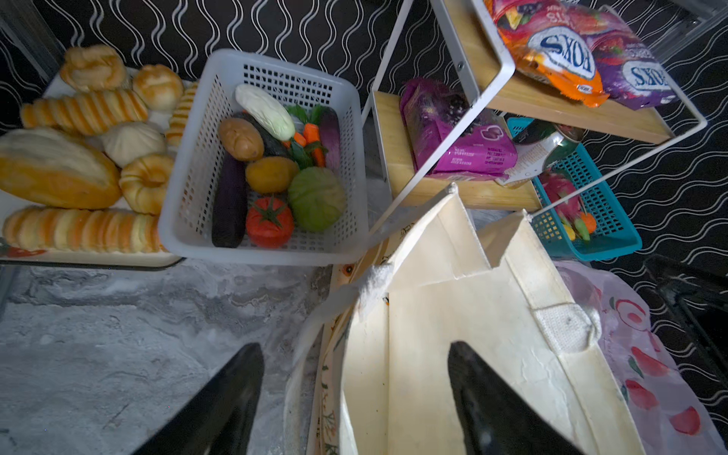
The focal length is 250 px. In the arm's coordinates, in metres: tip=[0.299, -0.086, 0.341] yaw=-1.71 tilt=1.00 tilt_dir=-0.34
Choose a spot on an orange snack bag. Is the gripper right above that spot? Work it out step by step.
Orange snack bag: at (549, 51)
Spot straight below the gripper: (287, 363)
Offset right in the image ≈ 0.152 m
Offset up in the image ≈ 0.203 m
Image right, in the arm's axes = (cos(yaw), sin(yaw)) = (cos(-1.71), sin(-1.71)) = (-0.139, -0.990)
Image up, in the arm's axes = (-sin(yaw), cos(yaw)) = (0.990, -0.139)
Move = offset right * image right + offset up * image up = 0.152 * (-0.139, -0.990) + 0.203 * (0.990, -0.139) = (0.180, -0.179) m
Target = tip + move = (0.299, -0.086) + (0.180, -0.179) = (0.479, -0.265) m
Length of the move = sqrt(0.180^2 + (-0.179)^2) = 0.254 m
Lined up (within 0.02 m)? 0.254 >= 0.02, so no
